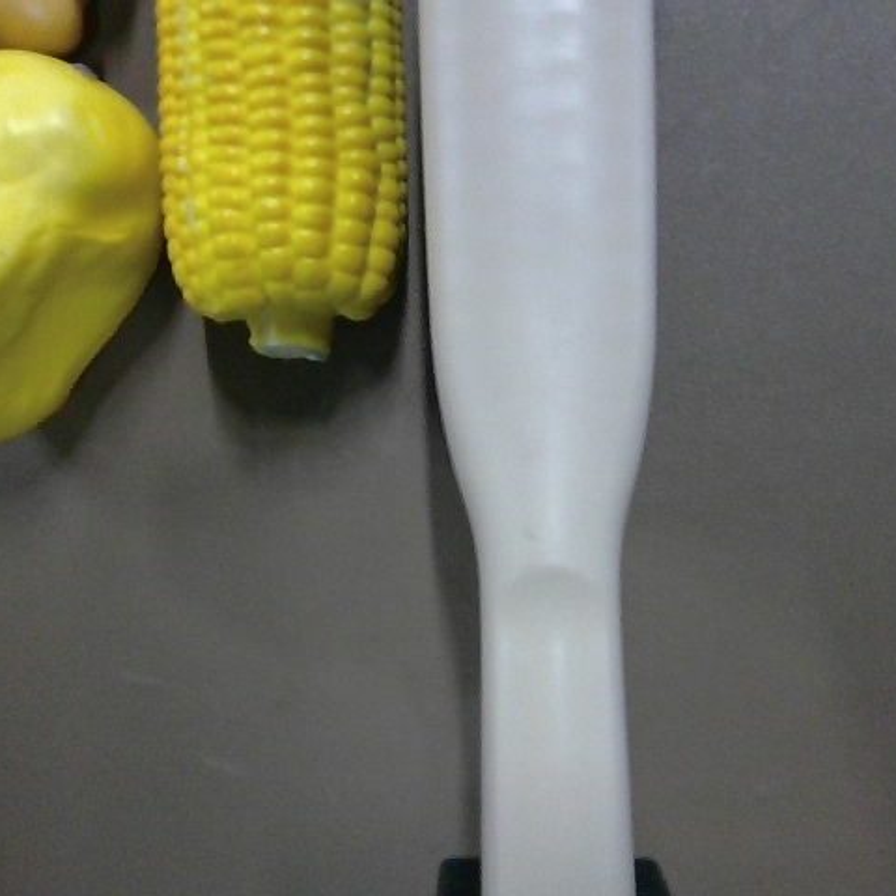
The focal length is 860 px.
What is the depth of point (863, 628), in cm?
19.8
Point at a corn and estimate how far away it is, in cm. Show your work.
Location: (280, 92)
Edge pixels: (163, 181), (405, 175)
Span in the image = sqrt((405 - 163)^2 + (181 - 175)^2) = 242 px
True span ≈ 4.9 cm
Depth = focal length * true span / span in the image = 860 * 4.9 / 242 = 17.4 cm
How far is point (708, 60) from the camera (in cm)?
19.3
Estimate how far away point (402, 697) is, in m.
0.219
